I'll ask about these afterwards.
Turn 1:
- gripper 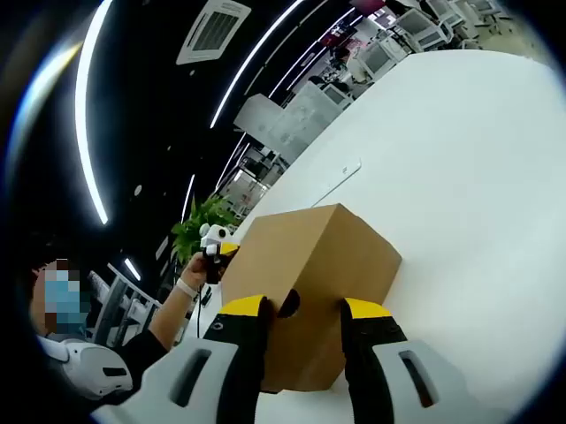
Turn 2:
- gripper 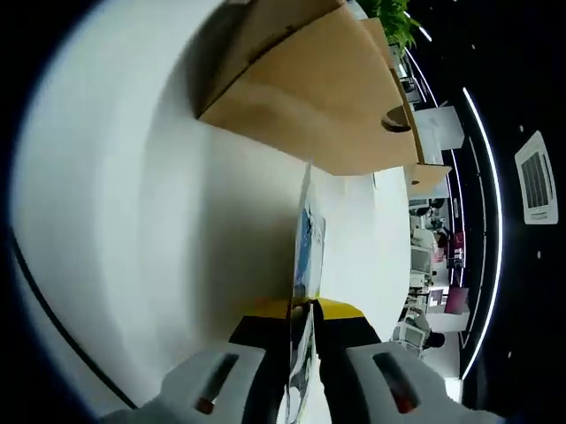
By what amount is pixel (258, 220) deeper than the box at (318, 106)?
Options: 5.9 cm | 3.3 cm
3.3 cm
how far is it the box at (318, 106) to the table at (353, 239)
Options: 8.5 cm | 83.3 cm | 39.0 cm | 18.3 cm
18.3 cm
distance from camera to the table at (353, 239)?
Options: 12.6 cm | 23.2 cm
23.2 cm
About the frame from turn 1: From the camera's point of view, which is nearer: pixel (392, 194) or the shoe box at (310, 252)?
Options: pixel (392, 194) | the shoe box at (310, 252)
the shoe box at (310, 252)
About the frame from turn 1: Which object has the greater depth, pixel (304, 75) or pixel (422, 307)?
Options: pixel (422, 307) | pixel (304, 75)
pixel (304, 75)
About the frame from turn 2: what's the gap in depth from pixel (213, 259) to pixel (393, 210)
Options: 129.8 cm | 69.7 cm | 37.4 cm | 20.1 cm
37.4 cm
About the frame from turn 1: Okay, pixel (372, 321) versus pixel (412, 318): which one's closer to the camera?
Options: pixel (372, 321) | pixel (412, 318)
pixel (372, 321)
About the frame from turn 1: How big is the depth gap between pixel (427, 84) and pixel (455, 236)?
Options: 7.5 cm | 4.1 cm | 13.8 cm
13.8 cm
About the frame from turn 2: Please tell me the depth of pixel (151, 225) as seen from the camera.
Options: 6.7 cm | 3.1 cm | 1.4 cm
6.7 cm
